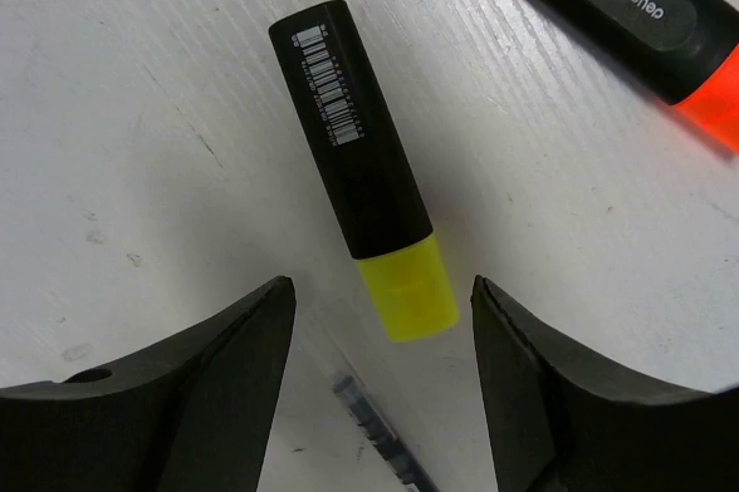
- the stubby black plastic highlighter at 699,54 lateral offset (inches): right 3
- the stubby black plastic highlighter at 699,54 depth estimate (inches): 5
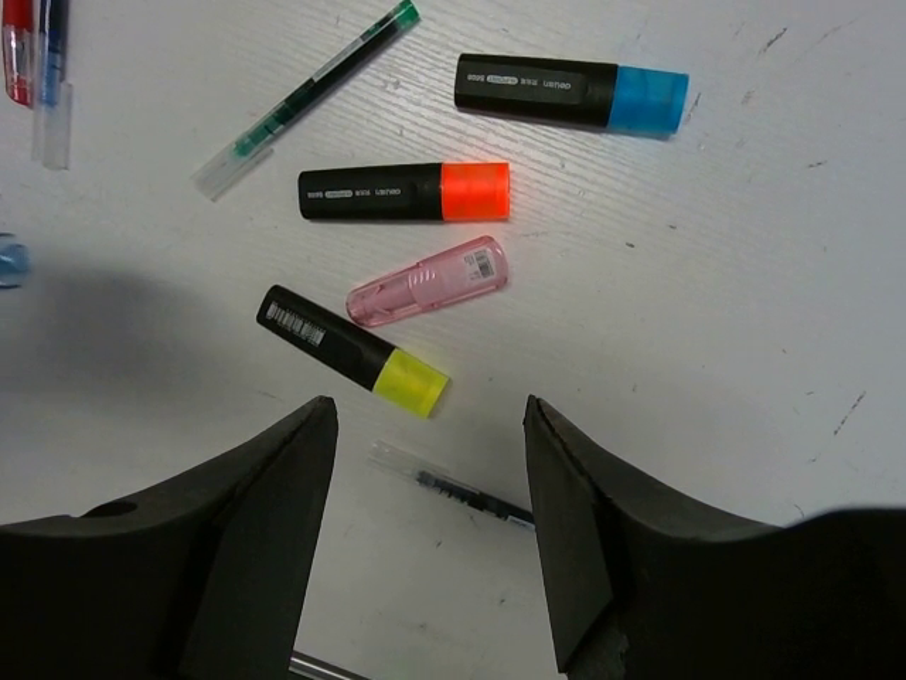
- the yellow-ended highlighter at 388,371 lateral offset (inches): left 1
- the yellow-ended highlighter at 388,371 depth estimate (inches): 11
